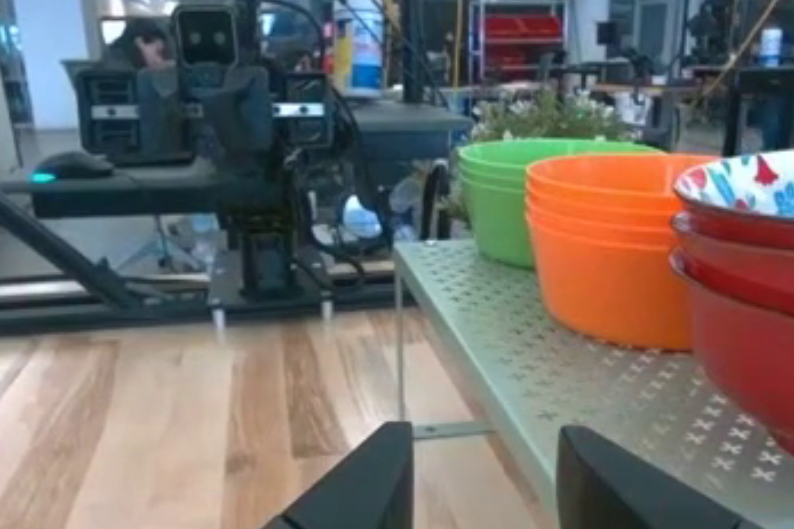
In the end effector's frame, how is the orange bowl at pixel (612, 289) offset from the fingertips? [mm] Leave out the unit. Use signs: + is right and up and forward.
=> [72, -38, 197]
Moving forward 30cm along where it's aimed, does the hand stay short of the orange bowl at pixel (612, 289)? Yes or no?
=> no
